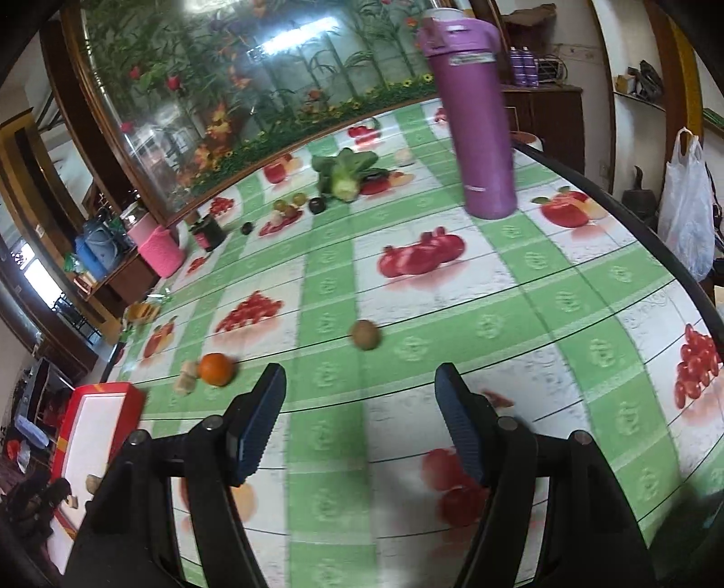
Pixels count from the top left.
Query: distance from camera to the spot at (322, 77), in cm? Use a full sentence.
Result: From where the picture was taken, the spot at (322, 77) is about 98.5 cm away.
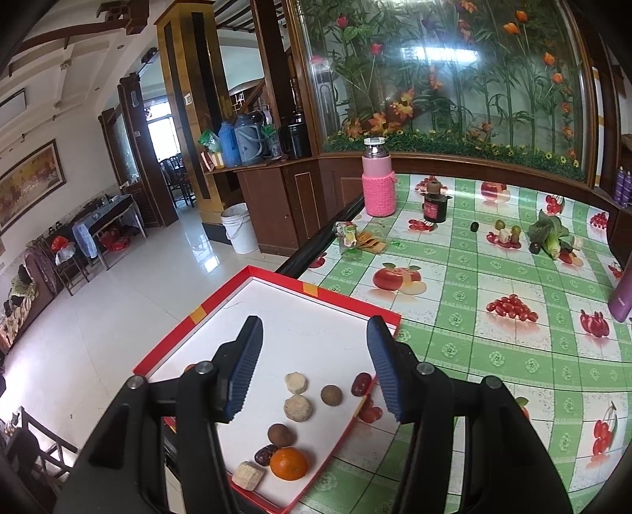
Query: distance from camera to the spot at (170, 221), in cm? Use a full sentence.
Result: From where the picture was taken, the spot at (170, 221) is about 328.7 cm away.
